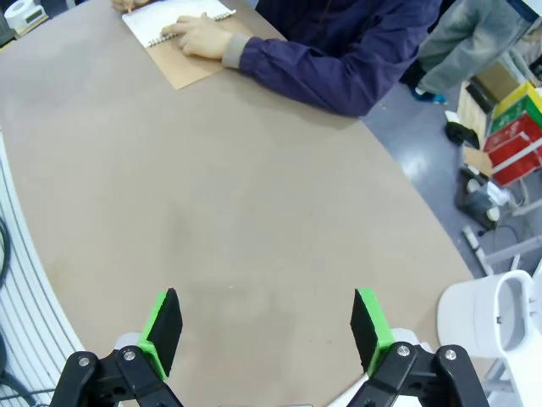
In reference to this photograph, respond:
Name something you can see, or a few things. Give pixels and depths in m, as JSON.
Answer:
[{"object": "smooth beige table", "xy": [212, 187], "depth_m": 0.450}]

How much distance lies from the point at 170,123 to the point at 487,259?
1822mm

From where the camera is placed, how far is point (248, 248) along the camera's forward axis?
432 millimetres

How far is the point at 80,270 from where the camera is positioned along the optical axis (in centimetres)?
37.5

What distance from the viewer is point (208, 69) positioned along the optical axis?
516mm

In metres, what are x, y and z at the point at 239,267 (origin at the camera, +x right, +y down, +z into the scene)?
(-0.045, 0.079, 0.422)

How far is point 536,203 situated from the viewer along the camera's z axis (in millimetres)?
1524

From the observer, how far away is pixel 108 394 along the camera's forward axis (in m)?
0.081

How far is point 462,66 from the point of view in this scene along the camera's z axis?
143.9cm

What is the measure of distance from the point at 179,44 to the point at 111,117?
190mm

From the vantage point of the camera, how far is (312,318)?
418 millimetres

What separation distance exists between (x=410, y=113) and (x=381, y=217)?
160.6 centimetres

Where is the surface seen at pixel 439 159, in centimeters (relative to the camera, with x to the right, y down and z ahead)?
(105.6, -31.9, 171.6)

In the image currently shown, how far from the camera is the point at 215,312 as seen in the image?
1.302ft

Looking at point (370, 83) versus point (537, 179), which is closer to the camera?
point (370, 83)

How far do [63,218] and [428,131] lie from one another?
198.4 centimetres

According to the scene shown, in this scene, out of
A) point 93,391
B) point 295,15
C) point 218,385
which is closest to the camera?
point 93,391

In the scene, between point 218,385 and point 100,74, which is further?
point 100,74
